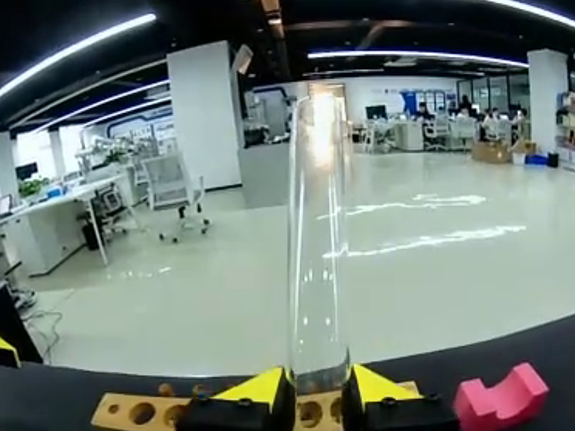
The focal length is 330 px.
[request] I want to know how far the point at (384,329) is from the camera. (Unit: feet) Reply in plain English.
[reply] Looking through the camera, the point at (384,329) is about 5.2 feet away.
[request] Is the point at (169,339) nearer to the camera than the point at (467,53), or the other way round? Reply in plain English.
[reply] The point at (467,53) and the point at (169,339) differ in depth, and the closer of them is the point at (169,339).
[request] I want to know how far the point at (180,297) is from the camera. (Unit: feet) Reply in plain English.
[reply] Relative to the camera, the point at (180,297) sits at a depth of 7.1 feet.
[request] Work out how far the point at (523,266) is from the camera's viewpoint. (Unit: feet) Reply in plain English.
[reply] Relative to the camera, the point at (523,266) sits at a depth of 6.3 feet.
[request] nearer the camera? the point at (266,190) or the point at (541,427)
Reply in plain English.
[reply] Of the two, the point at (266,190) and the point at (541,427), the one nearest the camera is the point at (541,427).
